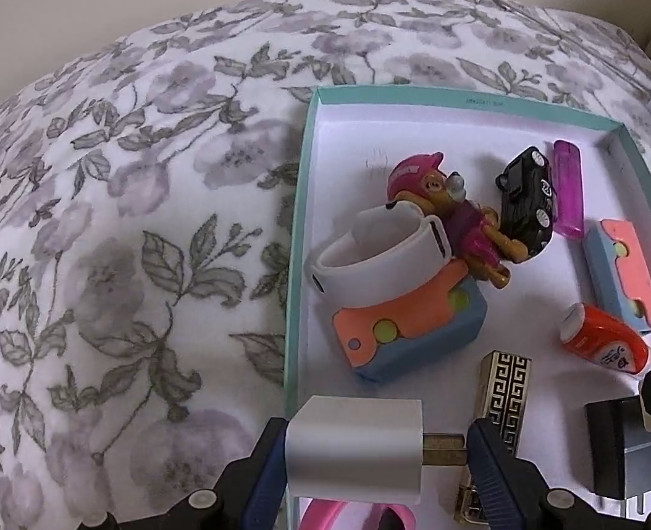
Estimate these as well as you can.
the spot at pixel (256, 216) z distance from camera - 0.223 meters
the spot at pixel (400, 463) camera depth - 0.099 meters
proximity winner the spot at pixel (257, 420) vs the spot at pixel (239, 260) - The spot at pixel (257, 420)
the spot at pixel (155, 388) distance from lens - 0.182 meters
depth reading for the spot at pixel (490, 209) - 0.196 meters
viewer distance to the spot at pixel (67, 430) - 0.174 meters
